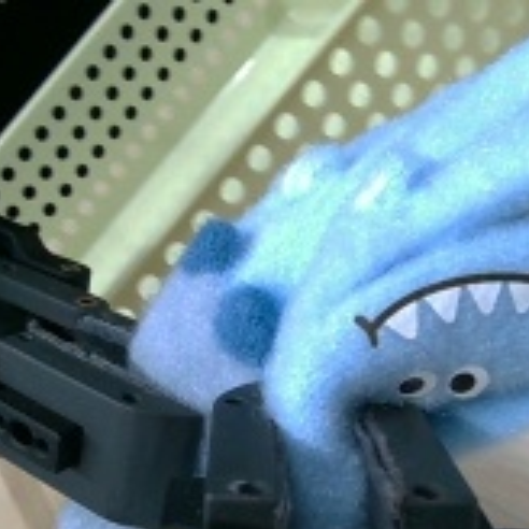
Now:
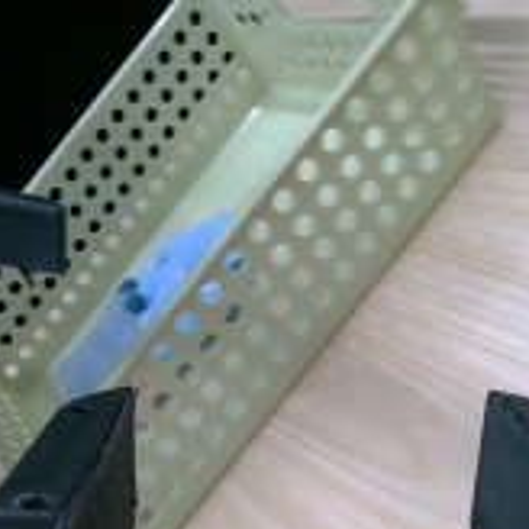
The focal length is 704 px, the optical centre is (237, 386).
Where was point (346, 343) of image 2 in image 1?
hidden
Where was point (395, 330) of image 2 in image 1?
hidden
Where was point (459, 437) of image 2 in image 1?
hidden
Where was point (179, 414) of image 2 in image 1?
hidden
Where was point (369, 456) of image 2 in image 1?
hidden
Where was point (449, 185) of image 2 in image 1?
hidden
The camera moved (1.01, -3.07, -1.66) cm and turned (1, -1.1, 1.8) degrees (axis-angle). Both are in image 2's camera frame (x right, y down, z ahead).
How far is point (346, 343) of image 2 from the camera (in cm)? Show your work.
Same point in image 1: hidden, so can't triangulate
Estimated depth ≈ 30.9 cm
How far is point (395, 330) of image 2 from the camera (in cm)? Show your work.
Same point in image 1: hidden, so can't triangulate
Estimated depth ≈ 29.6 cm
